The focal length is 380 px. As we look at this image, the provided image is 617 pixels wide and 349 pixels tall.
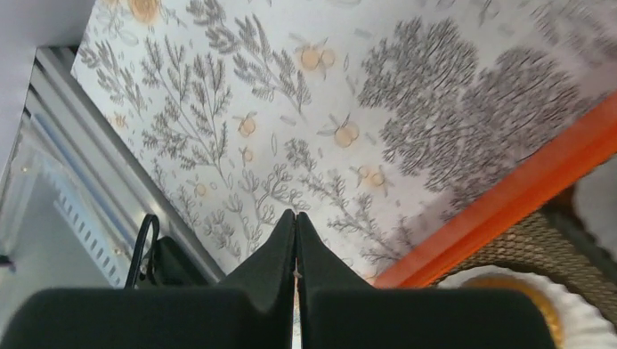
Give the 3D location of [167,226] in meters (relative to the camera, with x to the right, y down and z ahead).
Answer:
(-0.114, 0.042, 0.307)

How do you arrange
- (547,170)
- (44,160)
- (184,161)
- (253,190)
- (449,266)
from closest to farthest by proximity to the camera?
(547,170), (449,266), (253,190), (184,161), (44,160)

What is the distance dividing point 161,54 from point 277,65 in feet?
0.325

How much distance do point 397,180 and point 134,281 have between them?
257 mm

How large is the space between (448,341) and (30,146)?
460mm

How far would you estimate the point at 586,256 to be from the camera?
0.171 metres

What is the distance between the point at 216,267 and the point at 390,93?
0.616 ft

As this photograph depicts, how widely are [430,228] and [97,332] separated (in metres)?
0.192

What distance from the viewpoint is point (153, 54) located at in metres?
0.273

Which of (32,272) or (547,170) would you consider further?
(32,272)

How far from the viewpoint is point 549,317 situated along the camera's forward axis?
184mm

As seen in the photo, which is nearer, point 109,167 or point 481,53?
point 481,53

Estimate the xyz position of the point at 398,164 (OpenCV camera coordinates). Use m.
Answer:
(0.047, -0.006, 0.204)

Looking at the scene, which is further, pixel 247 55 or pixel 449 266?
pixel 247 55

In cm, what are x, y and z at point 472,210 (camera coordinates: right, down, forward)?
(8.1, 1.8, 19.0)

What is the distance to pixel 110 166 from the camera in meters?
0.326

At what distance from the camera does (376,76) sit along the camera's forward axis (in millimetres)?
197

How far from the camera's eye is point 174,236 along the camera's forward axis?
1.001ft

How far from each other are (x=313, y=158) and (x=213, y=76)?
0.291ft

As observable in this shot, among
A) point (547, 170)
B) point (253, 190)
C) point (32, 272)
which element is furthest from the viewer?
point (32, 272)

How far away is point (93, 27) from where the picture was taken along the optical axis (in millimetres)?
300

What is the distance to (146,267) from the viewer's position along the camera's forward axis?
0.323 meters

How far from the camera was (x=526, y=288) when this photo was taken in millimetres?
185
